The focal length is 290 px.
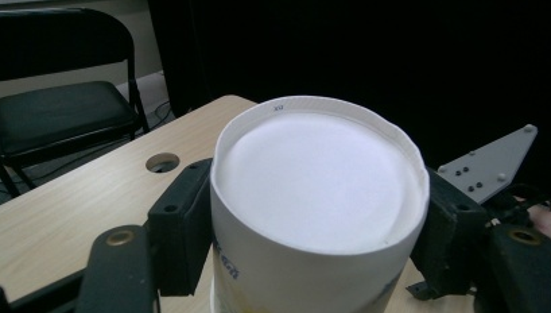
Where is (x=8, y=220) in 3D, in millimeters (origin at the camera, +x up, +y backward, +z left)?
(-76, -342, 315)

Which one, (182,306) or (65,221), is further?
(65,221)

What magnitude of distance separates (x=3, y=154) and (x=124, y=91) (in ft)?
2.729

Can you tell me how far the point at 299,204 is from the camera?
7.8cm

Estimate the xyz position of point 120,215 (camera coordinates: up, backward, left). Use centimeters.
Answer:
(-7.3, -35.9, 19.1)

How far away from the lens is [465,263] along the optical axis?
0.072 metres

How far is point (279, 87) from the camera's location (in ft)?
4.048

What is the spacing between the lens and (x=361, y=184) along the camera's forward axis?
8.2 cm

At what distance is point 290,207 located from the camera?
7.7cm

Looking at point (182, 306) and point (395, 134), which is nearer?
point (395, 134)

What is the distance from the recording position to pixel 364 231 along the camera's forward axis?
7.2 cm

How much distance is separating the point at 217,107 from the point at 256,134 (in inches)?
20.35

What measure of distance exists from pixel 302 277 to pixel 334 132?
4.9 centimetres

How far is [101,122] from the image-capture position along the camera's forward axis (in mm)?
943

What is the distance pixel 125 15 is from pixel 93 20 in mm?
854

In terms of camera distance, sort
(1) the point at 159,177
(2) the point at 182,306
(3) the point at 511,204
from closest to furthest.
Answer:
(3) the point at 511,204, (2) the point at 182,306, (1) the point at 159,177

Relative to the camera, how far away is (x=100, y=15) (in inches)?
31.17

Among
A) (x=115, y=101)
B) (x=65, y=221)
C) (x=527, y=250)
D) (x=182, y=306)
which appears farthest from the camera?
(x=115, y=101)

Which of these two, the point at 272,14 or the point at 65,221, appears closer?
the point at 65,221

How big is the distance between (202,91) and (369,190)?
148.9 centimetres

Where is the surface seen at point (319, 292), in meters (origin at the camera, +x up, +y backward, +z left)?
(-0.031, -0.067, -0.010)

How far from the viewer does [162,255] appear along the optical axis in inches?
2.76

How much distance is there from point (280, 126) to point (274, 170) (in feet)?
0.064
